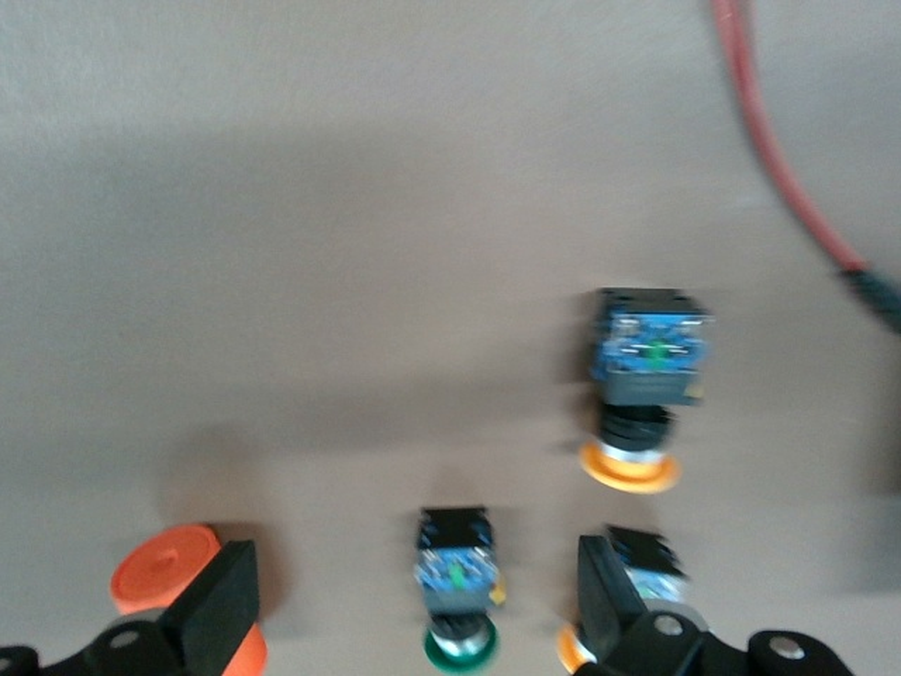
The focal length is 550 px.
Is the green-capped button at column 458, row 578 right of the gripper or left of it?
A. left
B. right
B.

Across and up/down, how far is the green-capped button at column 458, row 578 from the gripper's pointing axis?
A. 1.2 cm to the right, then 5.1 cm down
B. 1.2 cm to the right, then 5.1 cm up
A.

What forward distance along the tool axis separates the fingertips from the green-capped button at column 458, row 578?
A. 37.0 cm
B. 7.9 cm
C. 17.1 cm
B.

